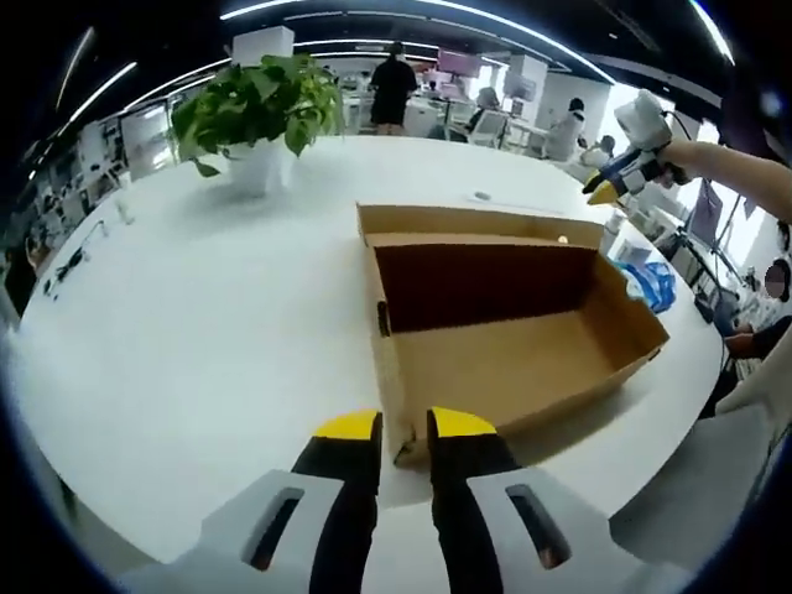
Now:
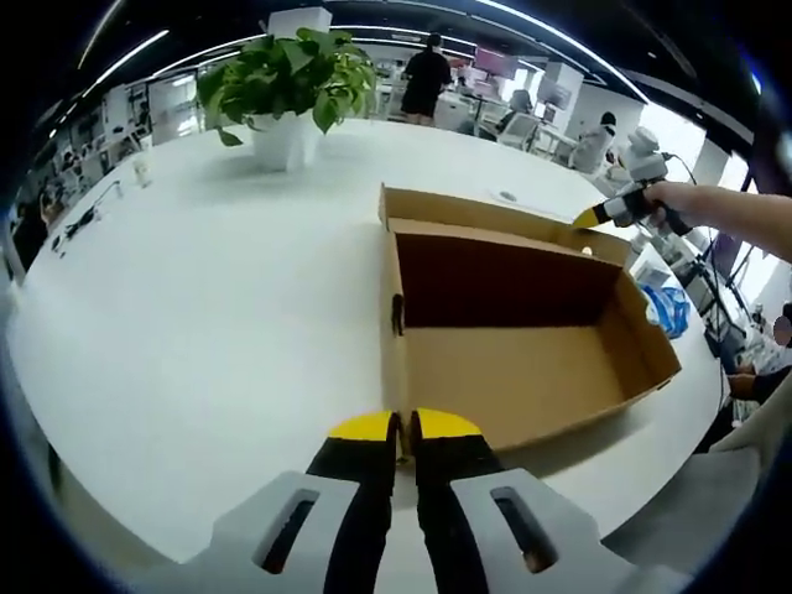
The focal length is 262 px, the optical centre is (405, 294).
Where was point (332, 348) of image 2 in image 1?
[327, 359]
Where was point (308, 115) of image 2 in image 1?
[281, 140]
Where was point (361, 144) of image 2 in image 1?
[335, 161]
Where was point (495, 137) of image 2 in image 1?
[466, 138]
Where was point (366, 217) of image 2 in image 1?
[346, 233]
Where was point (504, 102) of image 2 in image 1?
[471, 101]
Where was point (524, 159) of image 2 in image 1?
[495, 156]
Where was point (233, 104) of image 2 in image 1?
[207, 136]
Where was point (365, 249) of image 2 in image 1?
[348, 263]
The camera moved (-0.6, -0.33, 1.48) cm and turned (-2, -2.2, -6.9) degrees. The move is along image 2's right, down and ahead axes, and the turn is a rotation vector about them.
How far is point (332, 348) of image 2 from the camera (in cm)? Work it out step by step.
Match in image 1: (327, 359)
Lens distortion: small
Corrected for the turn = (327, 359) rotated by (2, 2.2, 6.9) degrees = (332, 340)
Shift in y = 340 - 348 = -8 px, too small to triangulate
Depth: about 21.9 cm
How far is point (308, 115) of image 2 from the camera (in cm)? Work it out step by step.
Match in image 1: (281, 140)
Lens distortion: too large to triangulate
Depth: about 37.0 cm
